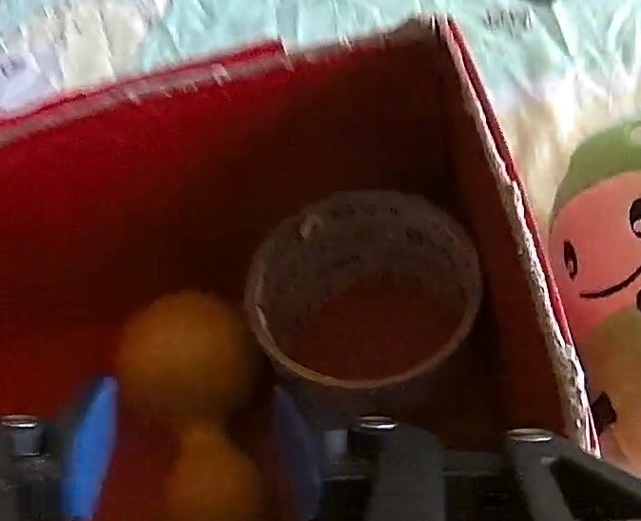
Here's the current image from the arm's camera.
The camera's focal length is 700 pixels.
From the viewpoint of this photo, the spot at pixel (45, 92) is 17.5 in away.
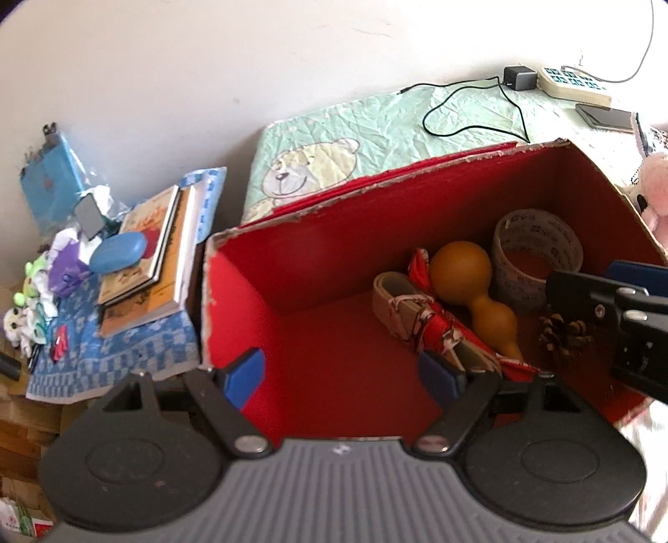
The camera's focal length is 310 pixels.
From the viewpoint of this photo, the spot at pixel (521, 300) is 9.2 in away.
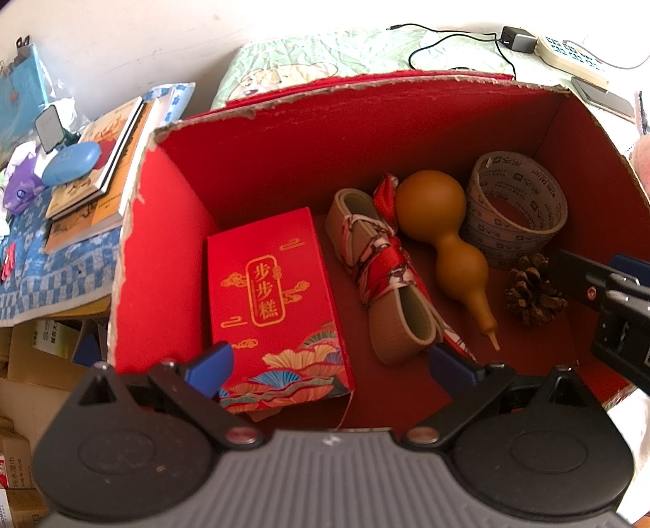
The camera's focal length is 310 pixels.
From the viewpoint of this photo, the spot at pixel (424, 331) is 7.0 in away.
